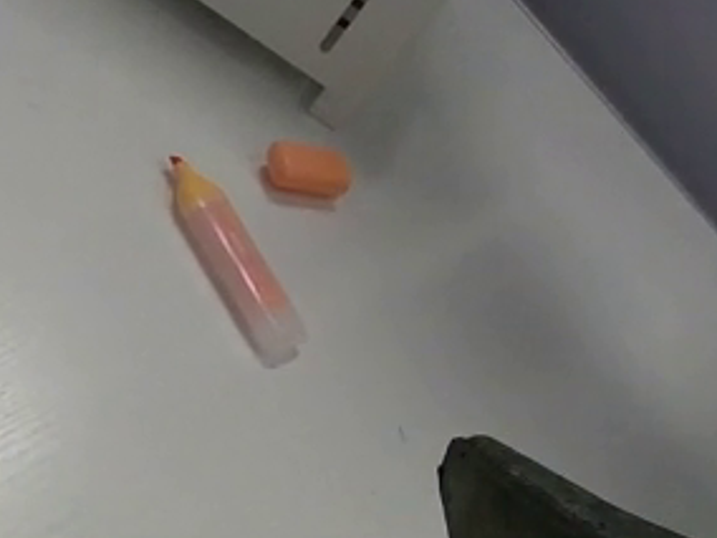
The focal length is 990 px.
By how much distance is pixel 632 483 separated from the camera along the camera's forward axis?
0.51 metres

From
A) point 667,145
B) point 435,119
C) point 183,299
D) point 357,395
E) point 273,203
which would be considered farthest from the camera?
point 667,145

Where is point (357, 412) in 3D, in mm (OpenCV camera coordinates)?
(-1, 62, 428)

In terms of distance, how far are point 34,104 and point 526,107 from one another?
13.92 inches

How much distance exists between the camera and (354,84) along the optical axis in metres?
0.52

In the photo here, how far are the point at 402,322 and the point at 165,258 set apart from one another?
124 mm

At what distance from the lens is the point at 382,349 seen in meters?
0.46

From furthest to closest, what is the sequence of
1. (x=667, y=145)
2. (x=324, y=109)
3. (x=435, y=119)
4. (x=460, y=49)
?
1. (x=667, y=145)
2. (x=460, y=49)
3. (x=435, y=119)
4. (x=324, y=109)

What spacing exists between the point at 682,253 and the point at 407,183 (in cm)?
22.4

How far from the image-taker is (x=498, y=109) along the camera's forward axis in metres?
0.65

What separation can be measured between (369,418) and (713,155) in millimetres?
443

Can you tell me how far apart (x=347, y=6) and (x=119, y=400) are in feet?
0.76

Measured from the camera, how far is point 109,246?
40.1 centimetres

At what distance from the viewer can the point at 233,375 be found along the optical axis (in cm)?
39.9

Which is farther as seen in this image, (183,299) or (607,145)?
(607,145)

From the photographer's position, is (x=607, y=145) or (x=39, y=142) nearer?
(x=39, y=142)

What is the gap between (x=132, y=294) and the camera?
1.291 feet

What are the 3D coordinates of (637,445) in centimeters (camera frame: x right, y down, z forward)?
(14.0, 9.1, 53.0)

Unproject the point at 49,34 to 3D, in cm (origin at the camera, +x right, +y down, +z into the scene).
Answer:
(-14.4, -11.0, 45.3)

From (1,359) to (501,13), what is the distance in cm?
49.7

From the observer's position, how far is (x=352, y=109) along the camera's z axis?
528 mm

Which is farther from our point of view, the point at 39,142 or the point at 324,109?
the point at 324,109

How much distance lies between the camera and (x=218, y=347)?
15.90 inches
